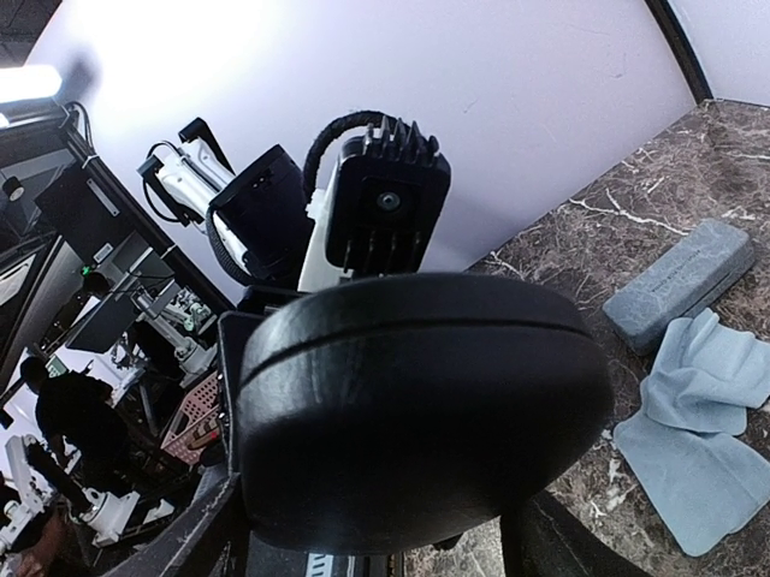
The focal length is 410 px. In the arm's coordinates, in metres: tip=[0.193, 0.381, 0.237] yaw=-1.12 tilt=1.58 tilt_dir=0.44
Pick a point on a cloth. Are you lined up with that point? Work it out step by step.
Cloth: pixel (706, 481)
Going straight down, the gripper lands: below the picture
Offset right in the picture ~ 0.111 m
Offset up in the picture ~ 0.061 m
Picture right, in the arm's axes = (cos(yaw), sin(yaw)) = (cos(-1.12), sin(-1.12)) = (0.436, -0.900)
Picture up, in the arm's axes = (-sin(yaw), cos(yaw)) = (0.900, 0.436)
Move = offset right * picture right + offset up * picture up = 0.111 * (0.436, -0.900) + 0.061 * (0.900, 0.436) = (0.103, -0.073) m
Goal = tip + move = (0.193, 0.381) + (0.103, -0.073) = (0.296, 0.308) m
Distance to move = sqrt(0.103**2 + (-0.073)**2) = 0.126 m
Lined up (within 0.02 m)? 0.126 >= 0.02, so no
